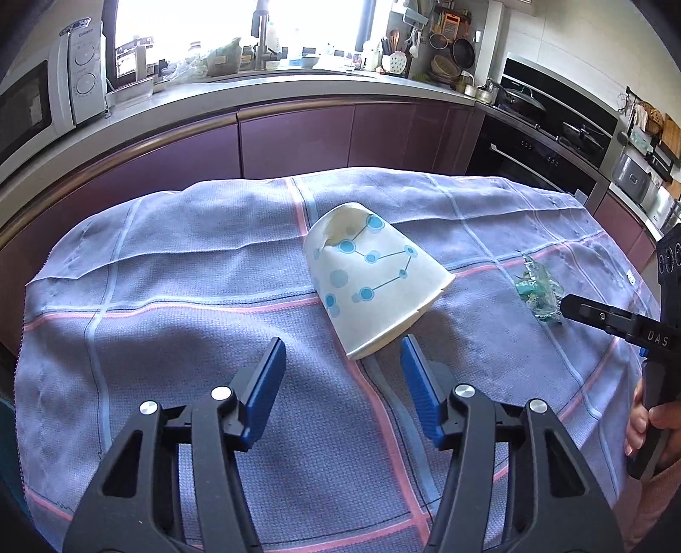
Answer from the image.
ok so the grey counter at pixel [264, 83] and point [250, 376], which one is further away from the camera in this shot The grey counter at pixel [264, 83]
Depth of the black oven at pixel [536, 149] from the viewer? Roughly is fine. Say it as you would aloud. Forty-one inches
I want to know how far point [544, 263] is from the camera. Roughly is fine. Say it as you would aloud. Nine inches
